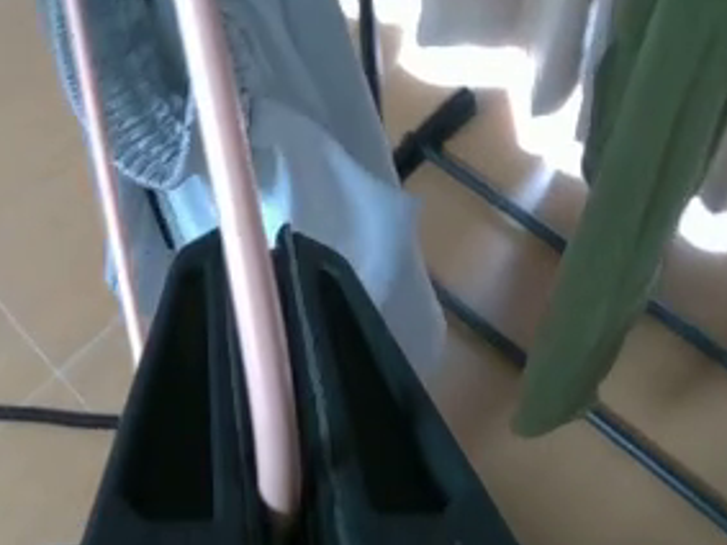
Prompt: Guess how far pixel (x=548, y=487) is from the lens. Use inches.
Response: around 40 inches

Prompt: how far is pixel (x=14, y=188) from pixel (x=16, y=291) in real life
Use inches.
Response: around 7 inches

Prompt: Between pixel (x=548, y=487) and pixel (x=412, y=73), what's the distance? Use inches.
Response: around 24 inches

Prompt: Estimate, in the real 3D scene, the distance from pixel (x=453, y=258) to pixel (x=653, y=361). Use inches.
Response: around 10 inches

